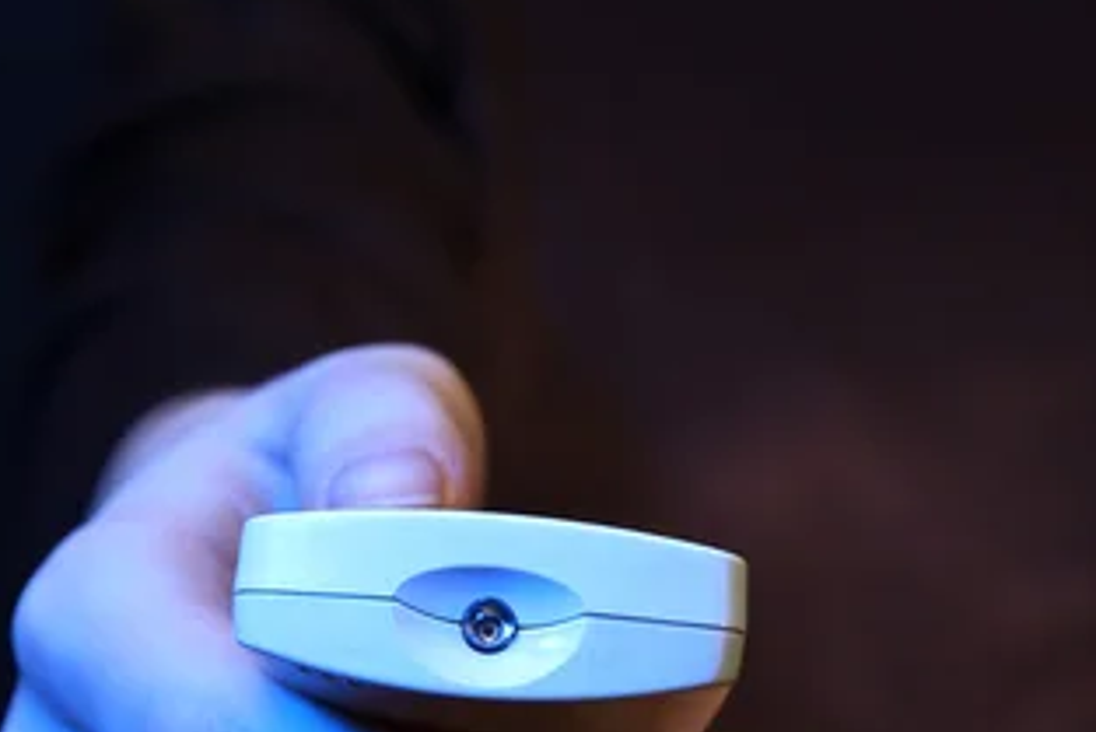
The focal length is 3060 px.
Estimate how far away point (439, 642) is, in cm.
29.9
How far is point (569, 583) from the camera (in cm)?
29.8
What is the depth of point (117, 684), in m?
0.365
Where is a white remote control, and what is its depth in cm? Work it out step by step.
Pixel: (498, 628)
Edges: (236, 586), (740, 663)
Size in pixels = √((740 - 236)² + (663 - 586)²) = 510 px
Real size ≈ 5.0 cm
Depth = focal length × real size / size in pixels = 3060 × 5.0 / 510 = 30.0 cm
